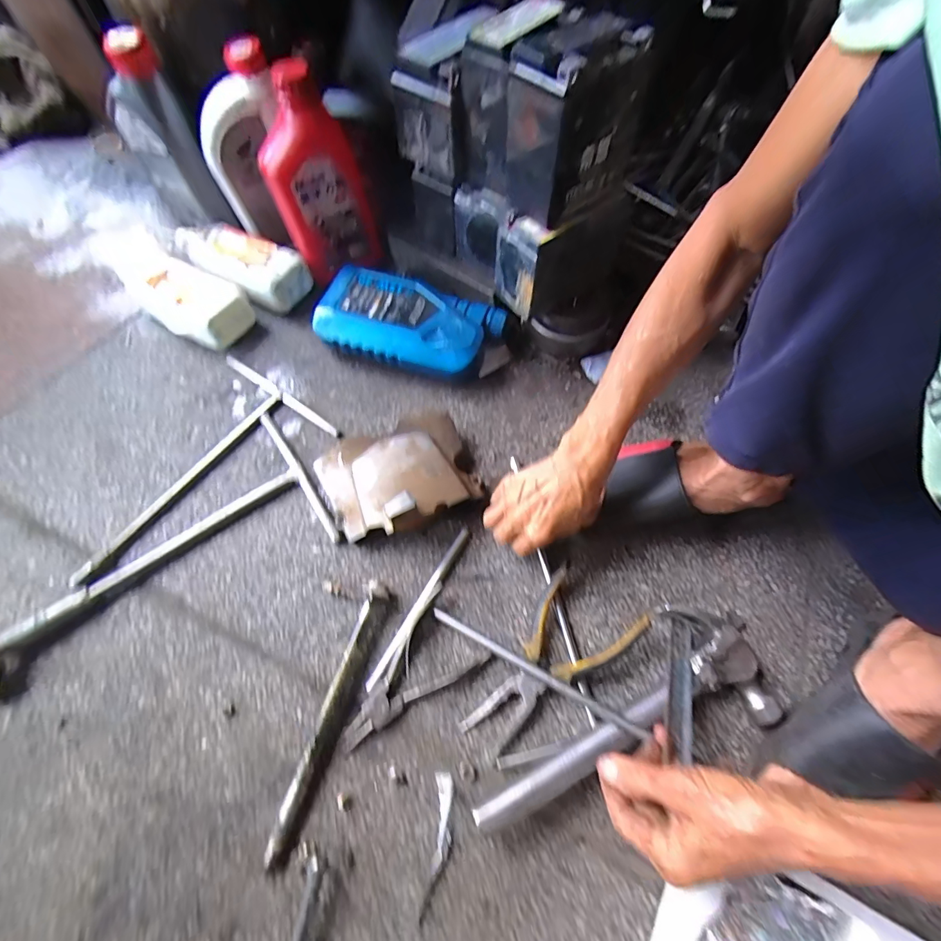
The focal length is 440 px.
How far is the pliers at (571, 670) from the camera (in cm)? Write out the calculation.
Opposite edges: (460, 633), (644, 633)
Real size parallel to the image plane ≈ 17.3 cm
Size in pixels = 644 − 460 = 184 px
Depth = focal length × real size ÷ size in pixels = 440 × 17.3 ÷ 184 = 41.4 cm
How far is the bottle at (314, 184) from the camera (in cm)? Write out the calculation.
Opposite edges: (280, 60), (371, 268)
Real size parallel to the image plane ≈ 28.2 cm
Size in pixels = √((371 − 280)² + (268 − 60)²) = 227 px
Depth = focal length × real size ÷ size in pixels = 440 × 28.2 ÷ 227 = 54.7 cm
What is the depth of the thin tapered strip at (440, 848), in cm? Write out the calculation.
Opposite edges: (440, 772), (421, 926)
Real size parallel to the image plane ≈ 12.9 cm
Size in pixels = √((440 − 421)² + (926 − 772)²) = 155 px
Depth = focal length × real size ÷ size in pixels = 440 × 12.9 ÷ 155 = 36.6 cm
